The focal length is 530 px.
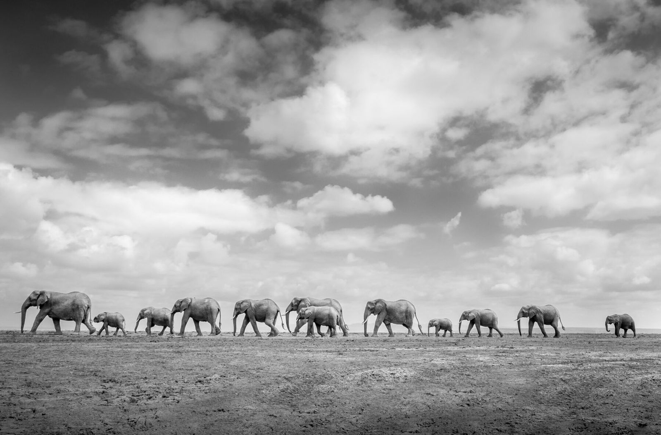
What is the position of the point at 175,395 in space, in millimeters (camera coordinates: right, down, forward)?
(-3788, 4364, 12875)

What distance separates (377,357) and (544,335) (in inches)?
1190

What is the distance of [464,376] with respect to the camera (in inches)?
605

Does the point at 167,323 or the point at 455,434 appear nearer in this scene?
the point at 455,434

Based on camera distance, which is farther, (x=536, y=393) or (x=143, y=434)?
(x=536, y=393)

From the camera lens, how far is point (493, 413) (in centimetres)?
1241

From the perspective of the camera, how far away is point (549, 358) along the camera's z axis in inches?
774

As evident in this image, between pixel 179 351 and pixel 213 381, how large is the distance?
6990 millimetres

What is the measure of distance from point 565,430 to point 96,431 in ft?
32.6

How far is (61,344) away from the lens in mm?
22484

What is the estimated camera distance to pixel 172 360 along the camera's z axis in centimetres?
1745

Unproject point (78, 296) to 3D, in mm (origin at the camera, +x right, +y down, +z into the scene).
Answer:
(-16369, 5143, 34188)

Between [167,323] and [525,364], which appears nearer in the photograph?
[525,364]

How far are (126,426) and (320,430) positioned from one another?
4.07m

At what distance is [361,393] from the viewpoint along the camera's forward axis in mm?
13594

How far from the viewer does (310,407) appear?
497 inches

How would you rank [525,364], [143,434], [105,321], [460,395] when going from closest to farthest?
[143,434]
[460,395]
[525,364]
[105,321]

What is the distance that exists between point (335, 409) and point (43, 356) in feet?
36.6

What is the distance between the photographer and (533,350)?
77.6ft

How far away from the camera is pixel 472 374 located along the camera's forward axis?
618 inches

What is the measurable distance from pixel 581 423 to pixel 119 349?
16.5 m

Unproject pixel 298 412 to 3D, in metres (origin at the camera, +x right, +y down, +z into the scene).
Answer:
(-0.74, 4.53, 12.23)

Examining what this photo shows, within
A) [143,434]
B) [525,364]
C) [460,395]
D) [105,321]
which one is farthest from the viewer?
[105,321]
